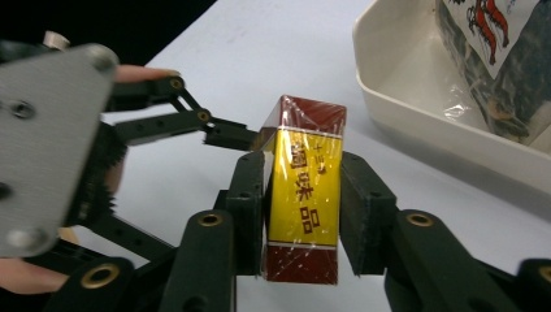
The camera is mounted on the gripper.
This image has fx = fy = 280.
Compare the spice box located at (306, 189) with the spot at (238, 99): which one is closer to the camera?
A: the spice box located at (306, 189) B: the spot at (238, 99)
Answer:
A
What is the direct line distance between the spice box located at (306, 189) and the spot at (378, 76)?
A: 21cm B: 42cm C: 84cm D: 11cm
Answer:
A
I need to know: is the spot at (448, 160) over 9cm from the camera?
A: Yes B: No
Answer:
A
Is the spot at (500, 116) nearer to the camera than the spot at (307, 111), or the other way round?
A: the spot at (307, 111) B: the spot at (500, 116)
Answer:
A
I'd like the distance from the camera to the spot at (225, 138).
A: 16cm B: 3cm C: 5cm D: 9cm
Answer:
A
